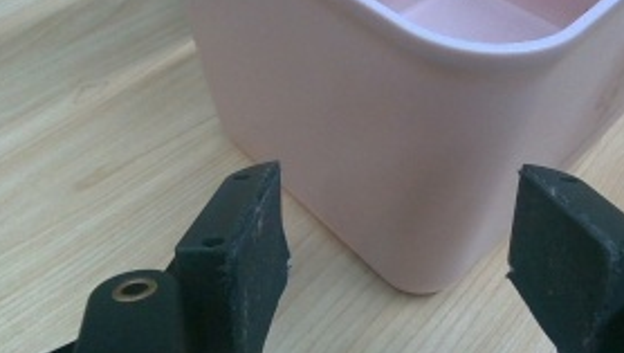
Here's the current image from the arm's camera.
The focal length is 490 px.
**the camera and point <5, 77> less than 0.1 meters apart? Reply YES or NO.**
NO

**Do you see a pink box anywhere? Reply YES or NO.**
YES

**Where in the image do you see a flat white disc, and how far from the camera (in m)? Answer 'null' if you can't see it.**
null

